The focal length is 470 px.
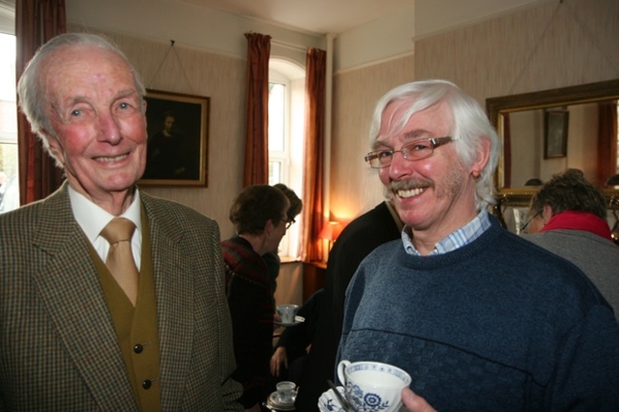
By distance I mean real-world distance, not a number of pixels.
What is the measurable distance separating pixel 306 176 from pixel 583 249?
15.2ft

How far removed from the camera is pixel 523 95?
12.4 ft

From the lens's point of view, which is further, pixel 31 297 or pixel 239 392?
pixel 239 392

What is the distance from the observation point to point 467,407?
3.51 ft

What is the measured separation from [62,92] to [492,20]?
3.84m

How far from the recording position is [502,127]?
156 inches

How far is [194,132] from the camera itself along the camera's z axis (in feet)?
17.8

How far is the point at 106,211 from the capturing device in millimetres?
1206

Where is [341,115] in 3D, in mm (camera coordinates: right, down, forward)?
(453, -1263, 6516)

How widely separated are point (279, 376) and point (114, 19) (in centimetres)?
404

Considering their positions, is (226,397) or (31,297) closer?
(31,297)

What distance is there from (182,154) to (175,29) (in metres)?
1.42

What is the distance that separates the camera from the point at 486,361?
106 centimetres

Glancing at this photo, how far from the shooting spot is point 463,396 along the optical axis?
1.07 m

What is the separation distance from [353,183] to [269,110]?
156 cm

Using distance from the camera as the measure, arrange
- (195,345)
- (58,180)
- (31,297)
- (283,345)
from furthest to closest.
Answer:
(58,180), (283,345), (195,345), (31,297)

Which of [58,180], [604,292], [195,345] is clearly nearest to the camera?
[195,345]

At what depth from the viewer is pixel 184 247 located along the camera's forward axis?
130cm

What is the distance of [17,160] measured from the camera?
14.6ft

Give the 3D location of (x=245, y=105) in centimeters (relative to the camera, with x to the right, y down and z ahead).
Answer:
(-81, -126, 586)

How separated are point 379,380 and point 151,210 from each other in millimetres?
760

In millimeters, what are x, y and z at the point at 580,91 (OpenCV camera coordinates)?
(2008, -848, 3451)

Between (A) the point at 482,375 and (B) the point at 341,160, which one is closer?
(A) the point at 482,375
